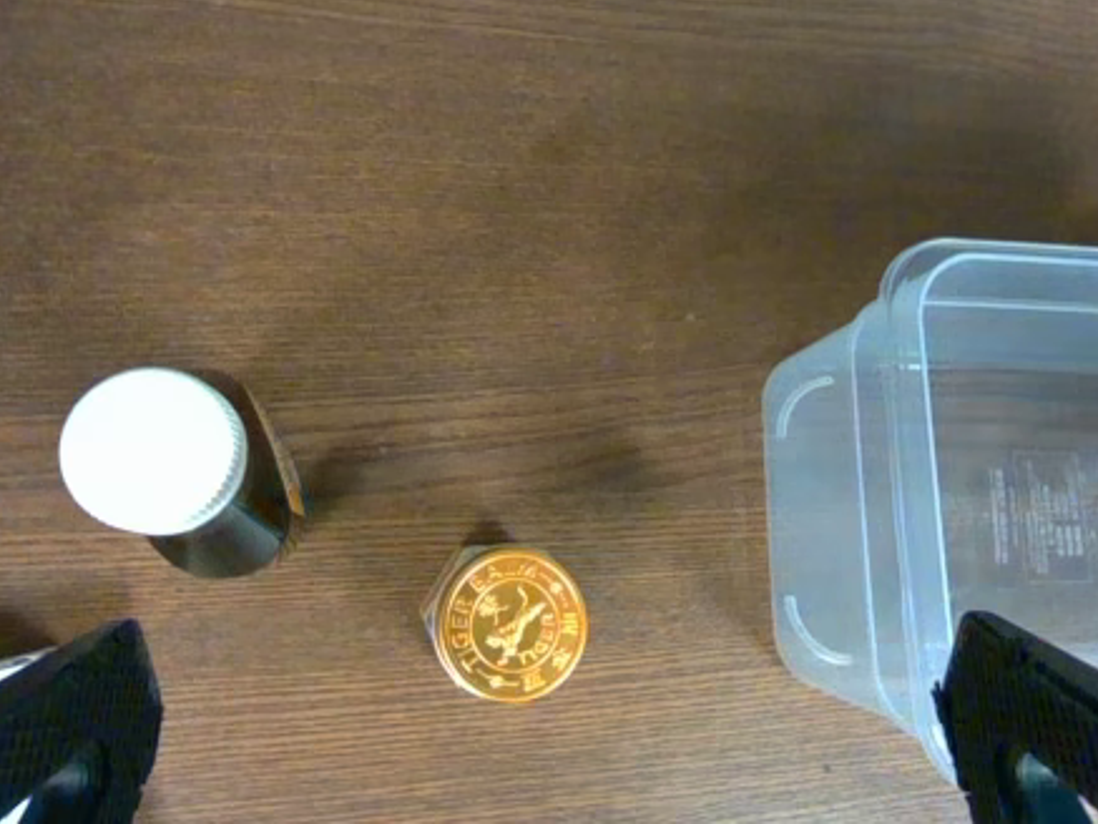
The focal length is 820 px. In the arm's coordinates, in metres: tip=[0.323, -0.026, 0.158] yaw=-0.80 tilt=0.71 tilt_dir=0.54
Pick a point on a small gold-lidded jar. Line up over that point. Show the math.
Small gold-lidded jar: at (501, 611)
Spot straight below the gripper: (464, 610)
Gap right in the picture ≈ 0.009 m
Gap up in the picture ≈ -0.001 m
Picture right, in the arm's axes = (cos(yaw), sin(yaw)) = (cos(-0.80), sin(-0.80)) = (0.697, -0.717)
Picture up, in the arm's axes = (-sin(yaw), cos(yaw)) = (0.717, 0.697)
Move = gap right · picture right + gap up · picture up = 0.009 · (0.697, -0.717) + (-0.001) · (0.717, 0.697) = (0.006, -0.007) m
Target = tip + move = (0.323, -0.026) + (0.006, -0.007) = (0.329, -0.033) m
Length of the move = √(0.006² + (-0.007)²) = 0.009 m
Lined up before the move (within 0.02 m)? 0.009 < 0.02, so yes
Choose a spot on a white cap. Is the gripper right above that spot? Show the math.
White cap: at (149, 443)
Spot straight below the gripper: (464, 610)
Gap right in the picture ≈ -0.063 m
Gap up in the picture ≈ 0.032 m
Picture right, in the arm's axes = (cos(yaw), sin(yaw)) = (cos(-0.80), sin(-0.80)) = (0.697, -0.717)
Picture up, in the arm's axes = (-sin(yaw), cos(yaw)) = (0.717, 0.697)
Move = gap right · picture right + gap up · picture up = -0.063 · (0.697, -0.717) + 0.032 · (0.717, 0.697) = (-0.021, 0.067) m
Target = tip + move = (0.323, -0.026) + (-0.021, 0.067) = (0.302, 0.041) m
Length of the move = √((-0.021)² + 0.067²) = 0.070 m
Lined up (within 0.02 m)? 0.070 ≥ 0.02, so no
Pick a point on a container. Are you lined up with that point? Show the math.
Container: at (1061, 458)
Spot straight below the gripper: (464, 610)
Gap right in the picture ≈ 0.234 m
Gap up in the picture ≈ 0.053 m
Picture right, in the arm's axes = (cos(yaw), sin(yaw)) = (cos(-0.80), sin(-0.80)) = (0.697, -0.717)
Picture up, in the arm's axes = (-sin(yaw), cos(yaw)) = (0.717, 0.697)
Move = gap right · picture right + gap up · picture up = 0.234 · (0.697, -0.717) + 0.053 · (0.717, 0.697) = (0.201, -0.131) m
Target = tip + move = (0.323, -0.026) + (0.201, -0.131) = (0.524, -0.157) m
Length of the move = √(0.201² + (-0.131)²) = 0.240 m
Lined up (within 0.02 m)? 0.240 ≥ 0.02, so no
